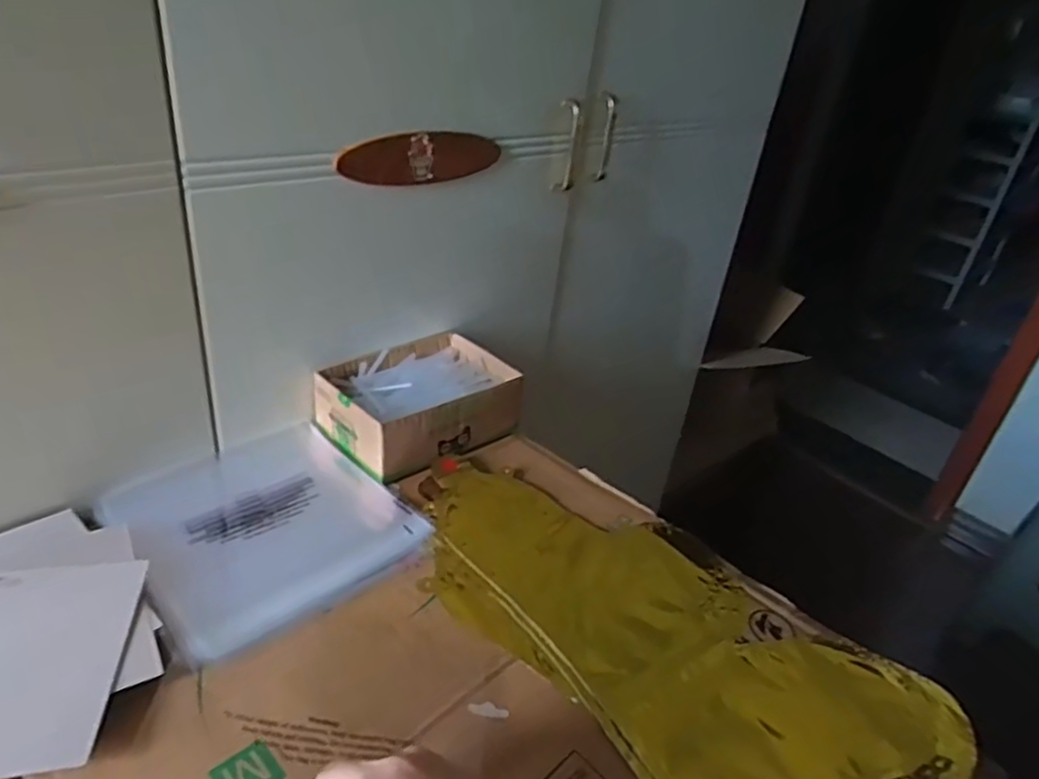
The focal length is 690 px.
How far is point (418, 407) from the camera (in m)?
0.697
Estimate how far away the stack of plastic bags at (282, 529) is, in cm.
60.9
